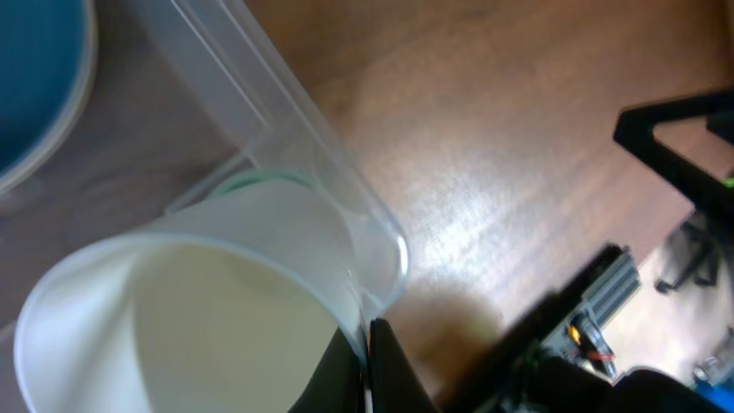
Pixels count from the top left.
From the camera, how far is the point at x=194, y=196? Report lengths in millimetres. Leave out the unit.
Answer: 263
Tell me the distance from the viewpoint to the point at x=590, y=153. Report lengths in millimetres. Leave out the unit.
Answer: 436
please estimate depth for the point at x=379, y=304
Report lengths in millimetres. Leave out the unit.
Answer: 334
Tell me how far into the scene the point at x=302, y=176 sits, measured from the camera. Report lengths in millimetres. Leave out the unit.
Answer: 296
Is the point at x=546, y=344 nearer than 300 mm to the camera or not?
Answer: no
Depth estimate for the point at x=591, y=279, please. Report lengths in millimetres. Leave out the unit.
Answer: 442
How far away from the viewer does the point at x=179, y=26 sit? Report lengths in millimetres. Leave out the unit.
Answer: 250
